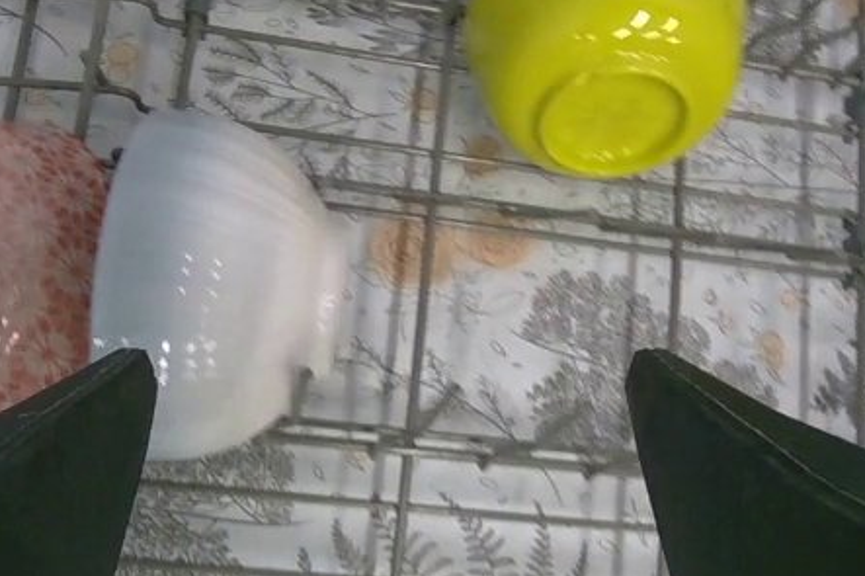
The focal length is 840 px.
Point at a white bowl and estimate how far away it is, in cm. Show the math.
Position in the image: (223, 246)
Edges: (193, 455), (241, 126)
Size in pixels = √((241 - 193)² + (455 - 126)²) = 332 px
Real size ≈ 10.0 cm
Depth = focal length · real size / size in pixels = 840 · 10.0 / 332 = 25.3 cm
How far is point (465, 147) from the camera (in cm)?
39.5
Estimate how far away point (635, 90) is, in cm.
30.3
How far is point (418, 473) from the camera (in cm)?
36.3
